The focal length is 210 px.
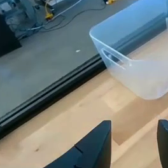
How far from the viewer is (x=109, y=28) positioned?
0.357 meters

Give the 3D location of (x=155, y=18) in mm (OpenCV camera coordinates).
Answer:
(140, -127, 393)

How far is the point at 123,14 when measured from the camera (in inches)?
13.96

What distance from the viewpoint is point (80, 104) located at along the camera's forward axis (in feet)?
1.136

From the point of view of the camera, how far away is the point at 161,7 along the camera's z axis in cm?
38.5

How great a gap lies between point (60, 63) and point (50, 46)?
0.443m

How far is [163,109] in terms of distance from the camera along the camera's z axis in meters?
0.277

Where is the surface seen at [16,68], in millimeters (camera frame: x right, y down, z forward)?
(-731, -168, 2430)

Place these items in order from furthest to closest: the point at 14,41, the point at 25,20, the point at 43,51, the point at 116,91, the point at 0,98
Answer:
the point at 25,20 > the point at 14,41 > the point at 43,51 > the point at 0,98 > the point at 116,91

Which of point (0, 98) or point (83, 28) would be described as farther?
point (83, 28)

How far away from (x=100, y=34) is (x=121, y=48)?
5.9 centimetres

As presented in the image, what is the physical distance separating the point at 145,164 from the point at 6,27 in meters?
2.737

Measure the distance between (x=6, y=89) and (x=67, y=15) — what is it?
4.778 feet

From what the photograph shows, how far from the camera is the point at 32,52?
2.592m

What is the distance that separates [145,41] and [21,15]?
3144 mm

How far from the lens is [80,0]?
330.8 centimetres

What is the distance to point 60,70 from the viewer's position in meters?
2.099

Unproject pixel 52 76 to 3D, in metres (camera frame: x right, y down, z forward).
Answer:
(-0.297, -0.074, 2.082)

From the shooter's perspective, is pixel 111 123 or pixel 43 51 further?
pixel 43 51

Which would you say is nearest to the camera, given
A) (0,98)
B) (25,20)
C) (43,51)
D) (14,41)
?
(0,98)

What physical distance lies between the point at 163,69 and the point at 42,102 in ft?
0.686

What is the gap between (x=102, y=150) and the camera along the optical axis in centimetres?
7.7
